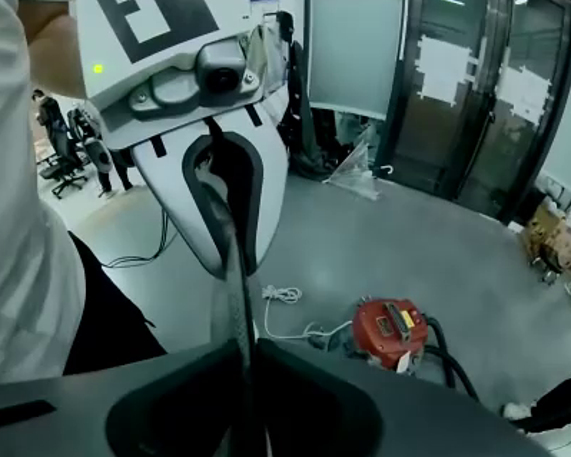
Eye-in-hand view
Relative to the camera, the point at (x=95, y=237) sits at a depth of 1.54 m.
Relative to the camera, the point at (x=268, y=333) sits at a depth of 1.04 m.
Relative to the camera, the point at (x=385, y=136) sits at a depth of 2.25 m.
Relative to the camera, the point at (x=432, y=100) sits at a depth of 1.83 m.
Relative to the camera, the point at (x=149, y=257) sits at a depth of 1.41 m.
